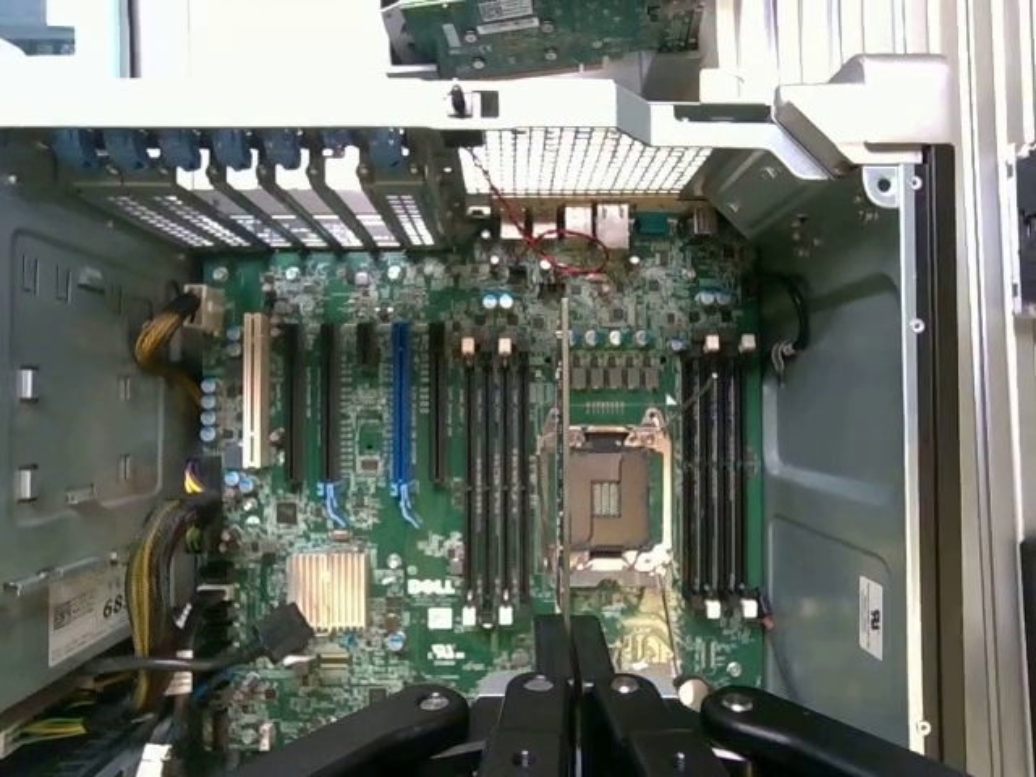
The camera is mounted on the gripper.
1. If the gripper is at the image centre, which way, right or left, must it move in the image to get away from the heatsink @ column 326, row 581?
Right.
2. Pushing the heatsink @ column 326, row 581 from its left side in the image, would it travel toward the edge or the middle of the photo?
The middle.
